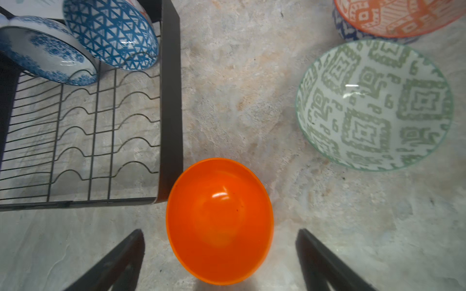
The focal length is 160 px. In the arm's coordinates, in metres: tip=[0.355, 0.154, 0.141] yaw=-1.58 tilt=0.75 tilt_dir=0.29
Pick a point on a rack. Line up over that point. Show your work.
Rack: at (171, 101)
Where the gripper would land: (242, 213)
Gap right in the image ~ -0.083 m
Gap up in the image ~ 0.131 m
Image right, in the arm's axes = (cos(yaw), sin(yaw)) = (cos(-1.58), sin(-1.58)) = (-0.009, -1.000)
Image up, in the arm's axes = (-sin(yaw), cos(yaw)) = (1.000, -0.009)
Move = gap right * image right + gap up * image up = -0.083 * (-0.009, -1.000) + 0.131 * (1.000, -0.009) = (0.132, 0.082) m
Goal = tip + move = (0.355, 0.154) + (0.132, 0.082) = (0.487, 0.236) m
Distance to move = sqrt(0.132**2 + 0.082**2) = 0.155 m
Lined up already (within 0.02 m)? 0.155 >= 0.02, so no
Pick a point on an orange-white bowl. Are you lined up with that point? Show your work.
Orange-white bowl: at (398, 17)
Where the gripper would land: (242, 213)
Gap right in the image ~ 0.193 m
Gap up in the image ~ 0.211 m
Image right, in the arm's axes = (cos(yaw), sin(yaw)) = (cos(-1.58), sin(-1.58)) = (-0.009, -1.000)
Image up, in the arm's axes = (-sin(yaw), cos(yaw)) = (1.000, -0.009)
Move = gap right * image right + gap up * image up = 0.193 * (-0.009, -1.000) + 0.211 * (1.000, -0.009) = (0.209, -0.195) m
Goal = tip + move = (0.355, 0.154) + (0.209, -0.195) = (0.564, -0.041) m
Distance to move = sqrt(0.209**2 + (-0.195)**2) = 0.286 m
Lined up (within 0.02 m)? 0.286 >= 0.02, so no
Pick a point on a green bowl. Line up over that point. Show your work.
Green bowl: at (373, 105)
Where the gripper would land: (242, 213)
Gap right in the image ~ 0.150 m
Gap up in the image ~ 0.110 m
Image right, in the arm's axes = (cos(yaw), sin(yaw)) = (cos(-1.58), sin(-1.58)) = (-0.009, -1.000)
Image up, in the arm's axes = (-sin(yaw), cos(yaw)) = (1.000, -0.009)
Move = gap right * image right + gap up * image up = 0.150 * (-0.009, -1.000) + 0.110 * (1.000, -0.009) = (0.109, -0.151) m
Goal = tip + move = (0.355, 0.154) + (0.109, -0.151) = (0.464, 0.003) m
Distance to move = sqrt(0.109**2 + (-0.151)**2) = 0.186 m
Lined up already (within 0.02 m)? 0.186 >= 0.02, so no
